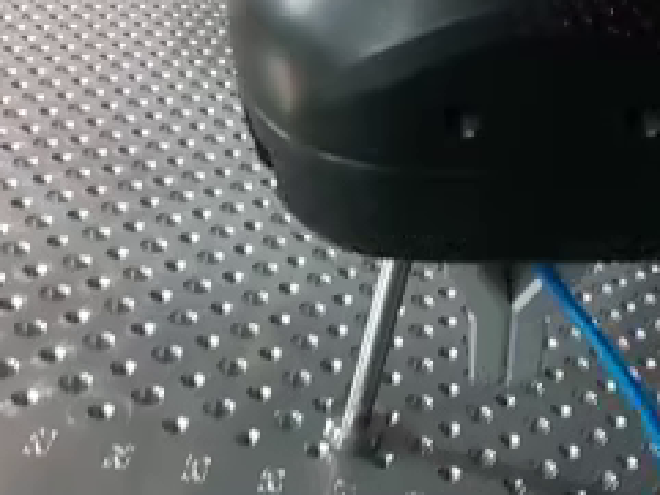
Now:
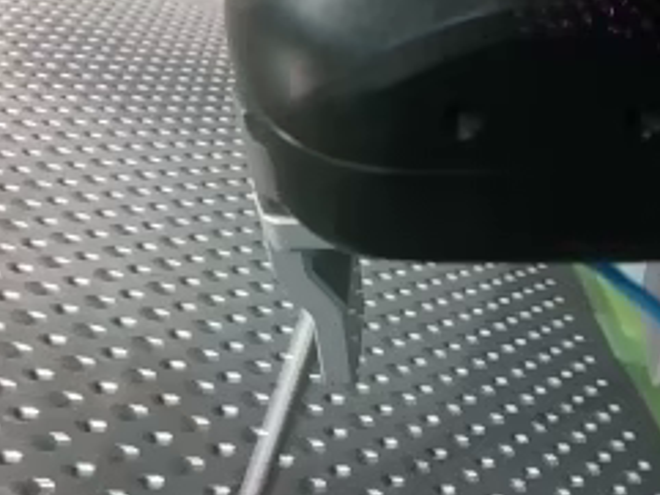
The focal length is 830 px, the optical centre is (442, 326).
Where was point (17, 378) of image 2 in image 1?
[140, 299]
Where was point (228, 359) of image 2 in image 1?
[343, 285]
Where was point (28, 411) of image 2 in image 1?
[147, 328]
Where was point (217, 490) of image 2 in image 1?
[326, 402]
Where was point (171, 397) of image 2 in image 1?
[287, 319]
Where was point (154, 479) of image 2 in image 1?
[264, 391]
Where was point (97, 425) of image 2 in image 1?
[213, 341]
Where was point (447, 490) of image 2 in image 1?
[565, 411]
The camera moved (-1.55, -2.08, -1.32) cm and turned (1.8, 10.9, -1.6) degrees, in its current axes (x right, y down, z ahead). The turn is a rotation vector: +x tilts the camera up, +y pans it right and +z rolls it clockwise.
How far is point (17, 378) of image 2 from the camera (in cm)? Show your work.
In image 1: (140, 299)
Lens distortion: small
With the camera's turn undone = (140, 299) rotated by (-1.8, -10.9, 1.6) degrees = (-54, 312)
Disparity in x = -54 - 17 = -71 px
Pixels from centre = -54 - 442 = -496 px
Depth = (focal length * move right - pixels from centre * move ahead) / disparity = (830 * (-1.55) - (-496) * (-1.32)) / (-71) = (-1286.5 - 654.72) / (-71) = -1941.22 / (-71) = 27.3 cm
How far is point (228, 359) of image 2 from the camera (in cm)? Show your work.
In image 1: (343, 285)
Lens distortion: small
With the camera's turn undone = (343, 285) rotated by (-1.8, -10.9, 1.6) degrees = (178, 305)
Disparity in y = 305 - 359 = -54 px
Pixels from centre = 305 - 326 = -21 px
Depth = (focal length * move down - pixels from centre * move ahead) / disparity = (830 * (-2.08) - (-21) * (-1.32)) / (-54) = (-1726.4 - 27.72) / (-54) = -1754.12 / (-54) = 32.5 cm
